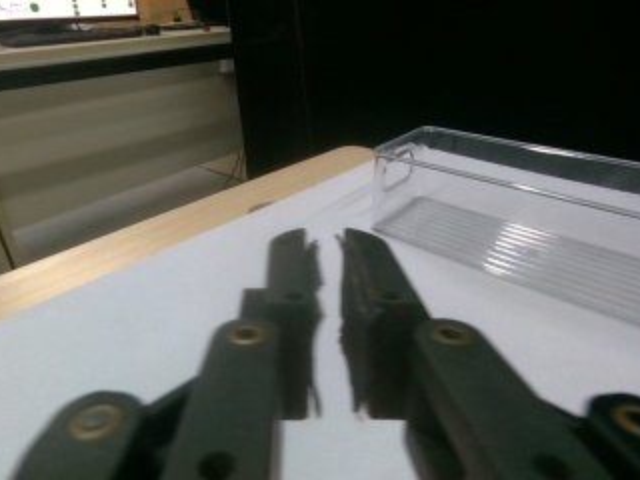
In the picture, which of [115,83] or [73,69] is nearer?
[73,69]

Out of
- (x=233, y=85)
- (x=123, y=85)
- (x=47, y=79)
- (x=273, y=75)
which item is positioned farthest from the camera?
(x=233, y=85)

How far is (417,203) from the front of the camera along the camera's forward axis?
1.149ft

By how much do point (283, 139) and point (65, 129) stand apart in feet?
2.200

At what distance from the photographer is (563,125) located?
79.4 cm

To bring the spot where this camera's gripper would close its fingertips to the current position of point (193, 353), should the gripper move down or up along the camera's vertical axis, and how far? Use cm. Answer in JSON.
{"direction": "down", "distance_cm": 6.0}

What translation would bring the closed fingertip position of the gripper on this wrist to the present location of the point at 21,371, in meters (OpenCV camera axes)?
(-0.171, 0.068, 0.120)

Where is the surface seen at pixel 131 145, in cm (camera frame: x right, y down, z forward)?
(-66.0, -33.1, 145.9)

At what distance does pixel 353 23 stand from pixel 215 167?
986mm

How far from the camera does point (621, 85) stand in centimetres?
71.8

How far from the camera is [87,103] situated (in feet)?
4.232

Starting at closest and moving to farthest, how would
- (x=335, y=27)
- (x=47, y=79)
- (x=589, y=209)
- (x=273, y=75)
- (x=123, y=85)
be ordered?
1. (x=589, y=209)
2. (x=47, y=79)
3. (x=335, y=27)
4. (x=273, y=75)
5. (x=123, y=85)

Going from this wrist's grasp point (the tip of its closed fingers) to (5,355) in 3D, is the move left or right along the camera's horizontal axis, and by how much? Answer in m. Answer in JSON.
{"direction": "left", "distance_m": 0.189}

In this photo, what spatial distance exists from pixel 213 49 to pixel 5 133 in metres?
0.627

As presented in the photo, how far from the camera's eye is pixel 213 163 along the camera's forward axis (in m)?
1.810

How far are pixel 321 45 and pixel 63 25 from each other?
0.957 metres

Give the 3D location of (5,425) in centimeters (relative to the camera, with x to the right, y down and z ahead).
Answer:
(-15.9, 9.3, 20.4)

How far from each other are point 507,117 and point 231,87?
1200 mm

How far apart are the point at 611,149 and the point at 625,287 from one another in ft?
1.769

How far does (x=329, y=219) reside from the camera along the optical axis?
40.7 cm

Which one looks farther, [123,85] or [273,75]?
[123,85]

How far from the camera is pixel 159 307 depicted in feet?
0.949

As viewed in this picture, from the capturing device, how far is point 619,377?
0.830 feet

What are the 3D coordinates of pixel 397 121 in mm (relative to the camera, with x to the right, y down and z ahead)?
(177, -279, 1035)

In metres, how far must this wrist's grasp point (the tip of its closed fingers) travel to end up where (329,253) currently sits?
0.243

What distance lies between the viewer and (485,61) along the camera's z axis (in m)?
0.852

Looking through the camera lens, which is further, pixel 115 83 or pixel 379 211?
pixel 115 83
